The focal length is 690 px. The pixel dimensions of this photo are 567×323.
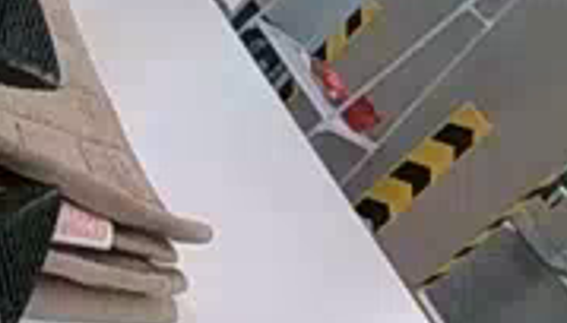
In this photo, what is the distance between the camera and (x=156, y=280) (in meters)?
0.268

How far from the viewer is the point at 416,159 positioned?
229.0 cm

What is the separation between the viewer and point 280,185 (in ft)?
1.508

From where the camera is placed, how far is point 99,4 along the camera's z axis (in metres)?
0.469

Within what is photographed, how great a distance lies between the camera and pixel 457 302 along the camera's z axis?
3.593 meters

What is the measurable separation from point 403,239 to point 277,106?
209.8cm

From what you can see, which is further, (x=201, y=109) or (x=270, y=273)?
(x=201, y=109)

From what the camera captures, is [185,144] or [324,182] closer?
[185,144]

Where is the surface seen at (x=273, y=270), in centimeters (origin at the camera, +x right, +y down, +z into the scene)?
(-0.5, 5.8, 37.1)

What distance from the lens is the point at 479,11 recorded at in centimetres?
229.7

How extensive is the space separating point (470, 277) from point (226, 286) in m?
4.045

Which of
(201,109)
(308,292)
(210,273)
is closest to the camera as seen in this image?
(210,273)

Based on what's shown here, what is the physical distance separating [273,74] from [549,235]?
470.9cm

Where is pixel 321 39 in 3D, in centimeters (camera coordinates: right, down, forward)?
(15.0, -47.9, 267.8)

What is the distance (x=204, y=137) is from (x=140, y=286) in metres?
0.183

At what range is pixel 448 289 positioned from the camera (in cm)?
362.2

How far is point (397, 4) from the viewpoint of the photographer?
2.513m

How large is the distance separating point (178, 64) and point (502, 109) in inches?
74.35

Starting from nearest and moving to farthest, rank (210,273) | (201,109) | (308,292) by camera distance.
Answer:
(210,273) < (308,292) < (201,109)

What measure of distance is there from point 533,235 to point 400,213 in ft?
15.403

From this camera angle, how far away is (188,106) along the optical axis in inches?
17.82

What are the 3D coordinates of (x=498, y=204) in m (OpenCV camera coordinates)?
(0.862, 0.170, 2.743)
